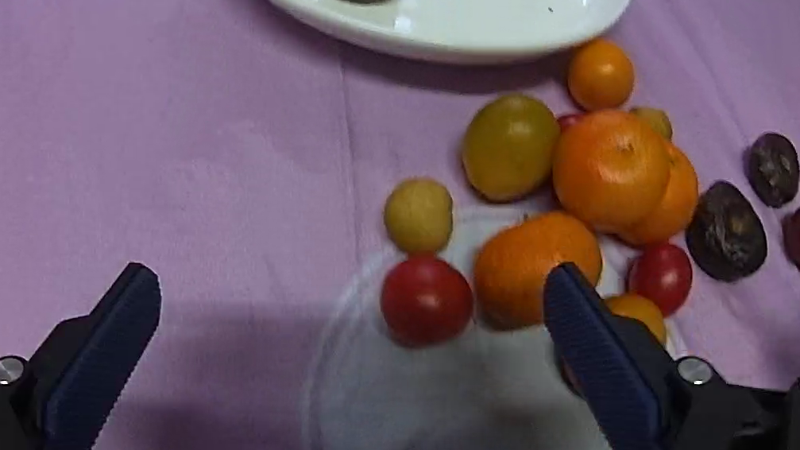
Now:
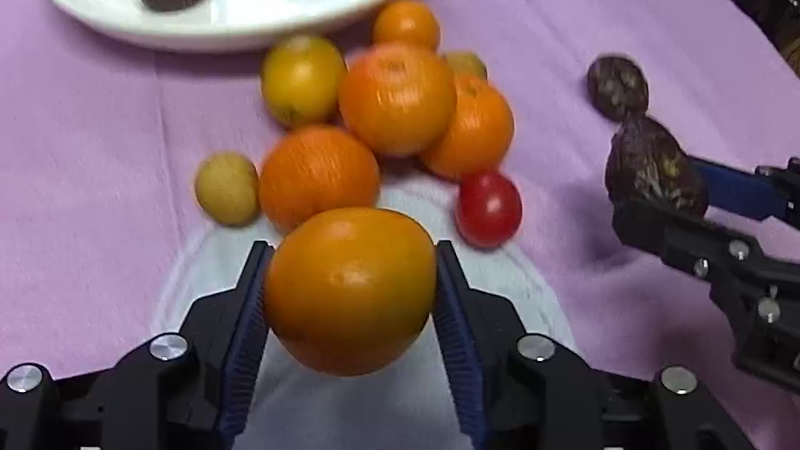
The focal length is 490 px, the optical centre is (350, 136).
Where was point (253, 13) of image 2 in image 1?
[447, 25]
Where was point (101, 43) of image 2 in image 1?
[278, 21]
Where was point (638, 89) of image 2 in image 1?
[793, 175]
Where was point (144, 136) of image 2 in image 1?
[325, 138]
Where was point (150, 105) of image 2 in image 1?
[333, 104]
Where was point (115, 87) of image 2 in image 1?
[294, 76]
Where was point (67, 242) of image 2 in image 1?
[226, 242]
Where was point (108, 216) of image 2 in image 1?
[278, 222]
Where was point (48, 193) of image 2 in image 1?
[209, 183]
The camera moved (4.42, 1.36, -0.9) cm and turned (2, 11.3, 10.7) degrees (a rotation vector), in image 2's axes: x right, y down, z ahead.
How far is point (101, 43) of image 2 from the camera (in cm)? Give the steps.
In image 1: (278, 21)
Lens distortion: too large to triangulate
Depth by eye ≈ 24.1 cm
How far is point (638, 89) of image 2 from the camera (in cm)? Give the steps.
In image 1: (793, 175)
Lens distortion: too large to triangulate
Depth by eye ≈ 24.6 cm
